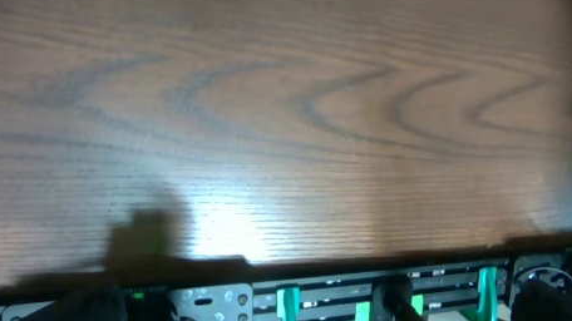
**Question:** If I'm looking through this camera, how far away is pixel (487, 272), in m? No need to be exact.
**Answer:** 0.44 m or so.

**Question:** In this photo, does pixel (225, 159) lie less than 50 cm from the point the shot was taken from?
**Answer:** yes

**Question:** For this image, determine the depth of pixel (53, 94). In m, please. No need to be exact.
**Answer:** I'd say 0.35 m.

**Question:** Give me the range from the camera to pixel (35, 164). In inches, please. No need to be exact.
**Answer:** Looks like 14 in.

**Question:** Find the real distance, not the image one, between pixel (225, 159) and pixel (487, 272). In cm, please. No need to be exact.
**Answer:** 31 cm

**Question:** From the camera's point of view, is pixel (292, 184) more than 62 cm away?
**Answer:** no

